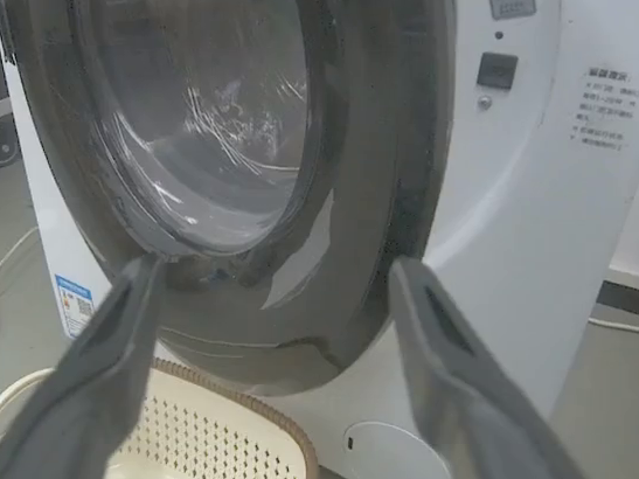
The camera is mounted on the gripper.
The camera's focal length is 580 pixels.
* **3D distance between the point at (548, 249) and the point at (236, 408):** 327 millimetres
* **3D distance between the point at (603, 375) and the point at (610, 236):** 536 millimetres
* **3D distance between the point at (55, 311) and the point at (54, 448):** 907 millimetres
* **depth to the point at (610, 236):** 381 millimetres
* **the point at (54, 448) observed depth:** 66 millimetres
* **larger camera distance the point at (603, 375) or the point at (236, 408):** The point at (603, 375)
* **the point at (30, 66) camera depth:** 518 millimetres
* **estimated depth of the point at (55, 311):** 879 millimetres
